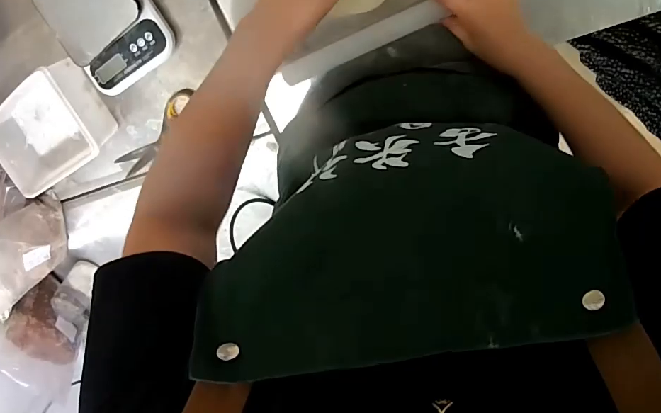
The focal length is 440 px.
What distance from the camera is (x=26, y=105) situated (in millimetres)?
569

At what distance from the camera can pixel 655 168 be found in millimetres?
325

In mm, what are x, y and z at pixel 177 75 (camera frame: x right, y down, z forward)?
(-198, -168, 524)

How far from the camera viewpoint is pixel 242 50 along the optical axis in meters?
0.334

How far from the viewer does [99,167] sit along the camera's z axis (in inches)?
24.94

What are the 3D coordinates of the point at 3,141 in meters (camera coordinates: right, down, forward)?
(-0.534, -0.089, 0.562)

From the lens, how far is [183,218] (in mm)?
373

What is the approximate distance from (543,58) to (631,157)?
0.434 feet

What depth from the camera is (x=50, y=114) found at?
0.582 meters

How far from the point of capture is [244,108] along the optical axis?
1.171ft

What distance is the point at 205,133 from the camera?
349mm

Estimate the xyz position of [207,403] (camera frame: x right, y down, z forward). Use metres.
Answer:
(-0.061, 0.105, 0.204)

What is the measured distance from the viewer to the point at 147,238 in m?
0.360
